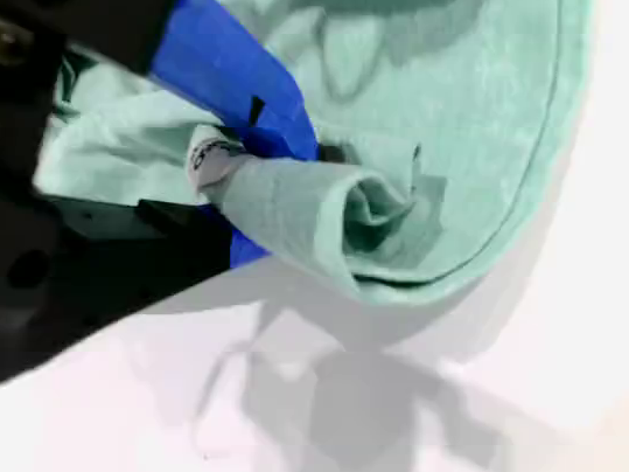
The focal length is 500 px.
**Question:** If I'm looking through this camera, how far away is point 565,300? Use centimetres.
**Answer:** 11.0 cm

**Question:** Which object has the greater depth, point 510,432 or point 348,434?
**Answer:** point 348,434

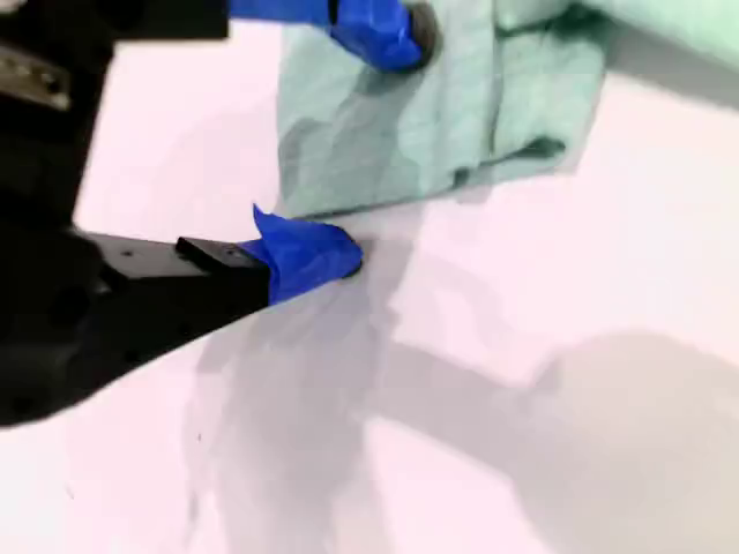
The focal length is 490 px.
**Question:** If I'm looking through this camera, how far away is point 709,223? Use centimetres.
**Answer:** 7.3 cm

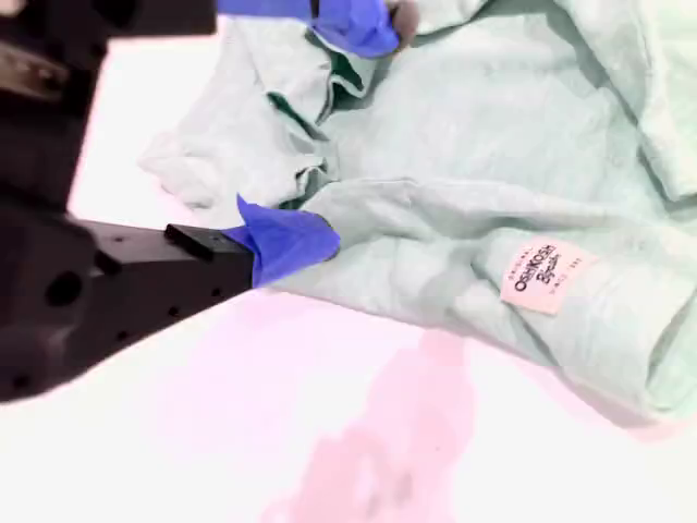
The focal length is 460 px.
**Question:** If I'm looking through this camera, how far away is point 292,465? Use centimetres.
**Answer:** 18.4 cm

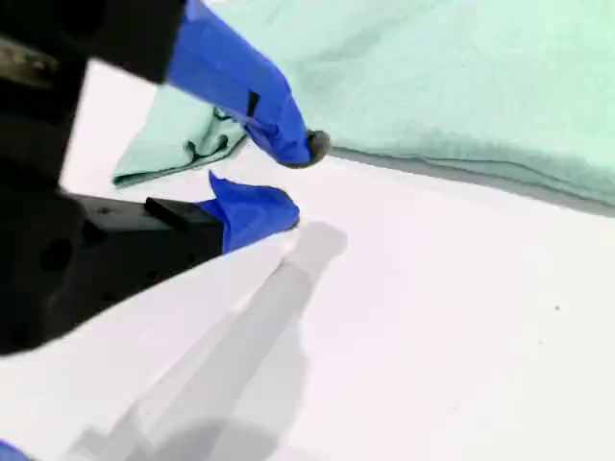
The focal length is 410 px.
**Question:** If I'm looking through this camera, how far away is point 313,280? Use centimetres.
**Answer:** 14.4 cm

